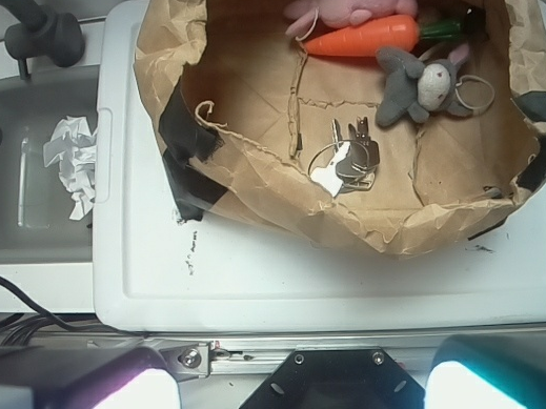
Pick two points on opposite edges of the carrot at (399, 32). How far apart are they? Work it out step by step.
True size ≈ 12.2 cm
Edges: (305, 47), (460, 24)
Size in the image = √((460 - 305)² + (47 - 24)²) = 157 px
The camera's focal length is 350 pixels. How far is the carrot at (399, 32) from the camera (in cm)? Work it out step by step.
Distance from the camera = focal length × true size / size in the image = 350 × 12.2 / 157 = 27.2 cm
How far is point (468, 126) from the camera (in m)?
0.29
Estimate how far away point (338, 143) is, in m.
0.29
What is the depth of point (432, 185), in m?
0.29
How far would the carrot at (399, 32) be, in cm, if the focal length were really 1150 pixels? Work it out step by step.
Distance from the camera = focal length × true size / size in the image = 1150 × 12.2 / 157 = 89.4 cm
